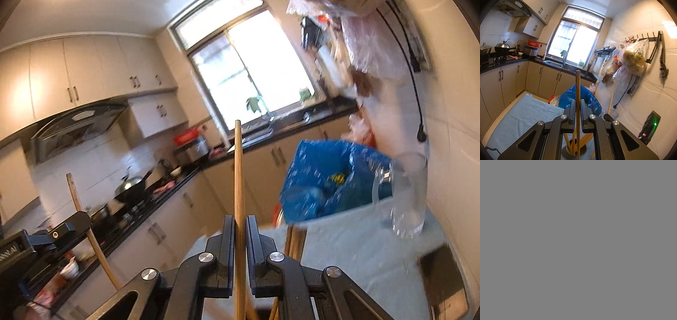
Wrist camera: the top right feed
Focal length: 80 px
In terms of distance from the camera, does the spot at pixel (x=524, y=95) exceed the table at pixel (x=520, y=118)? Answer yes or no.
Yes.
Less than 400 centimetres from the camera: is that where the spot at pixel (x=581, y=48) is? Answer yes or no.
Yes.
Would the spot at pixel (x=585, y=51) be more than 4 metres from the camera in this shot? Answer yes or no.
No.
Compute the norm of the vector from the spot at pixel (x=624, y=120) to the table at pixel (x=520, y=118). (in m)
0.746 metres.
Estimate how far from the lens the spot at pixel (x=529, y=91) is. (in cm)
147.2 centimetres.
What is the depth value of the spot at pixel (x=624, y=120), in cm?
49.2 centimetres.
